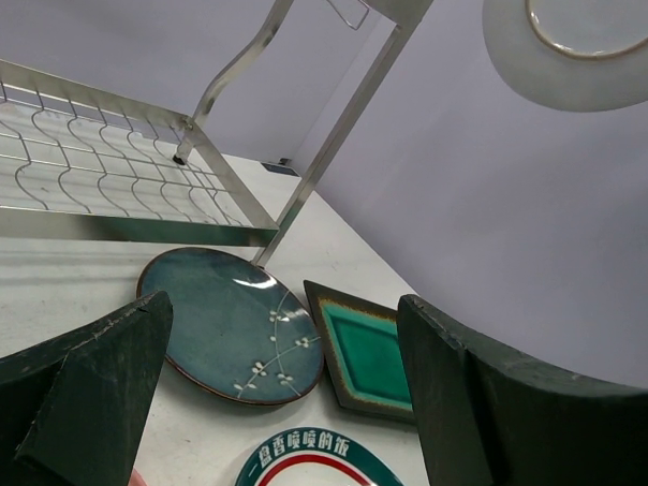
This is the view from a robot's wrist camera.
<question>Are the parallel jaws to the left of the square green plate at pixel column 358, row 330?
a: No
b: Yes</question>
<answer>b</answer>
<question>With the dark teal plate at pixel column 244, row 341 as the goal, is the required motion of the square green plate at pixel column 358, row 330 to the left or to the right in the image?
a: left
b: right</question>
<answer>a</answer>
